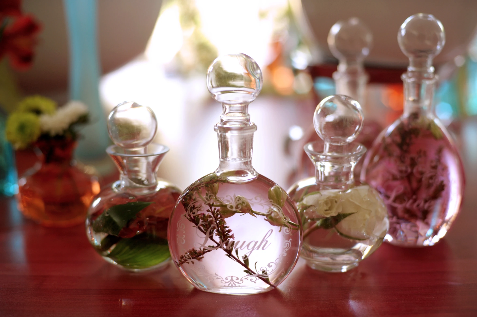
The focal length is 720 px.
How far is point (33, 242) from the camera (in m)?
0.599
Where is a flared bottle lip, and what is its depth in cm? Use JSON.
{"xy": [149, 151], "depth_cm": 54.7}
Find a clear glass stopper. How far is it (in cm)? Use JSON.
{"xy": [234, 86], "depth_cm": 47.5}
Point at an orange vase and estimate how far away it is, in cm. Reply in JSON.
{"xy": [57, 187], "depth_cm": 62.6}
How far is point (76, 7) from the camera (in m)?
0.770
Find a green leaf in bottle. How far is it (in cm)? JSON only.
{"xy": [140, 252], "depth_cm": 51.8}
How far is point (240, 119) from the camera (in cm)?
48.8
